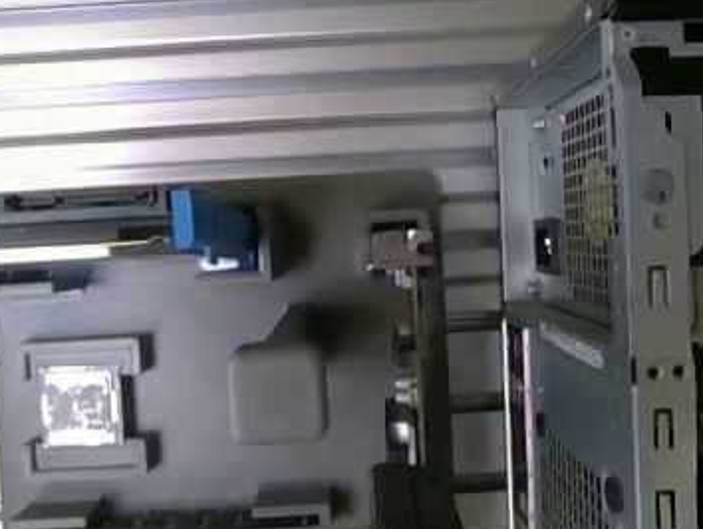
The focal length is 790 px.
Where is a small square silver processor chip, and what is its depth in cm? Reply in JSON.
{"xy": [82, 398], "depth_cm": 35.9}
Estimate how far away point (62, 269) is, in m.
0.346
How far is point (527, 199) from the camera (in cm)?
36.8
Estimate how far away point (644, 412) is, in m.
0.208
